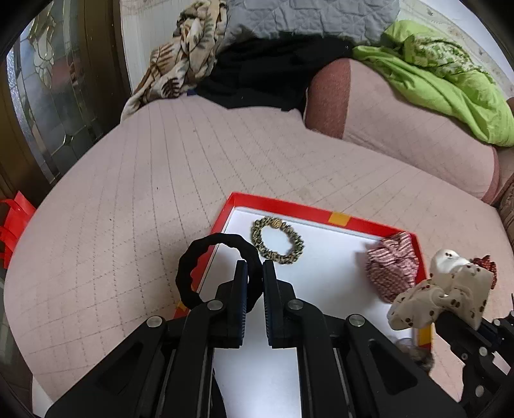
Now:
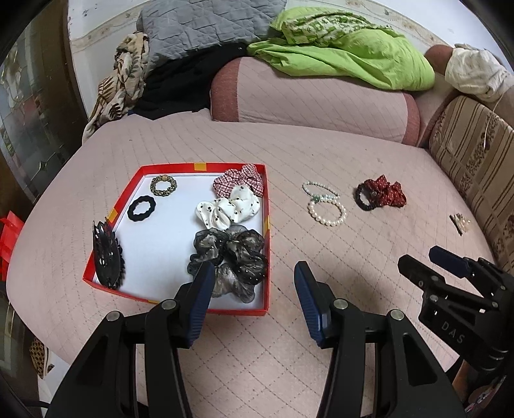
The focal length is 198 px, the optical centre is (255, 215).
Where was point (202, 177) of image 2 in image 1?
[337, 235]
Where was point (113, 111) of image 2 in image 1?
[168, 87]
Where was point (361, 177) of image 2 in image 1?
[470, 250]
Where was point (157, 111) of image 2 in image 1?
[233, 98]
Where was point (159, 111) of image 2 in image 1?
[236, 98]
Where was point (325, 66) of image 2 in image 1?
[444, 102]
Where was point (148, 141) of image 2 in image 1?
[225, 139]
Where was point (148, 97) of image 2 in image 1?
[219, 78]
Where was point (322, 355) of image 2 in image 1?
out of view
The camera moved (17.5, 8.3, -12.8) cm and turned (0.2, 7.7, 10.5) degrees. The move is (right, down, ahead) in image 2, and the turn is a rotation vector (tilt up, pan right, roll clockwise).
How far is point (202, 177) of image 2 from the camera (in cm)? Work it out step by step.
In image 1: (337, 235)
Lens distortion: too large to triangulate
Depth by eye ≈ 37.0 cm
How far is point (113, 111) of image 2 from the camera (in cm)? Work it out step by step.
In image 1: (168, 87)
Lens distortion: too large to triangulate
Depth by eye ≈ 55.7 cm
